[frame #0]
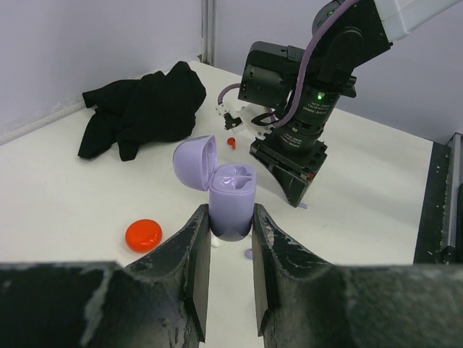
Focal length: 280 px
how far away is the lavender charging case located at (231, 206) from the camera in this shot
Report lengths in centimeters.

Looking through the camera, the lavender charging case located at (231, 206) is about 11.7cm away.

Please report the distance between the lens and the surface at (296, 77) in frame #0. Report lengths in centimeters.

Measured from the camera, the surface at (296, 77) in frame #0 is 32.2cm away.

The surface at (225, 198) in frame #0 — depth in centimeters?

The surface at (225, 198) in frame #0 has a depth from the camera of 11.6cm.

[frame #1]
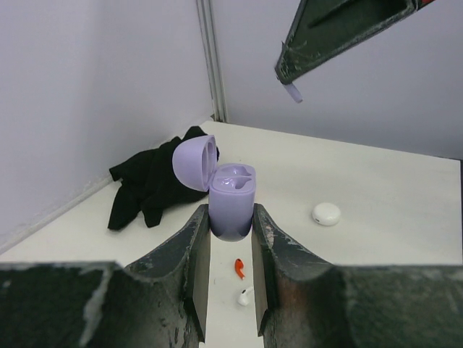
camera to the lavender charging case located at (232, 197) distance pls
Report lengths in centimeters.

The scene depth at the lavender charging case located at (232, 197) is 11.5cm.

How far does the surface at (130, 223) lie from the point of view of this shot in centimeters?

In camera coordinates, the surface at (130, 223) has a depth of 55.5cm.

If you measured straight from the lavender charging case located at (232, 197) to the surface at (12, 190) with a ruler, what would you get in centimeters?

The 3D distance between the lavender charging case located at (232, 197) and the surface at (12, 190) comes to 57.8cm.

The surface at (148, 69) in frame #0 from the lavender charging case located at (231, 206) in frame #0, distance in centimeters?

The Euclidean distance from the surface at (148, 69) in frame #0 to the lavender charging case located at (231, 206) in frame #0 measures 75.0cm.

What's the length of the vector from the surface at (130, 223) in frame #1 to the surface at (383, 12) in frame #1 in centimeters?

The surface at (130, 223) in frame #1 and the surface at (383, 12) in frame #1 sit about 52.8cm from each other.

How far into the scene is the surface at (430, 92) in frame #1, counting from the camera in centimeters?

The scene depth at the surface at (430, 92) in frame #1 is 64.1cm.

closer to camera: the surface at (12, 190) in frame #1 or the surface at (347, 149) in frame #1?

The nearer to the camera, of the surface at (12, 190) in frame #1 and the surface at (347, 149) in frame #1, is the surface at (12, 190) in frame #1.

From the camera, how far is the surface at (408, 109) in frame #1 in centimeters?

The depth of the surface at (408, 109) in frame #1 is 68.3cm.

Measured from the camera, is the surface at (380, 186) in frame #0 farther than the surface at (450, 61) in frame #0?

No

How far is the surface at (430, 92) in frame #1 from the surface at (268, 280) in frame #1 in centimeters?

The distance separating the surface at (430, 92) in frame #1 and the surface at (268, 280) in frame #1 is roughly 74.2cm.

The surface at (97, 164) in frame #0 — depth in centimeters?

The range from the camera to the surface at (97, 164) in frame #0 is 50.1cm.

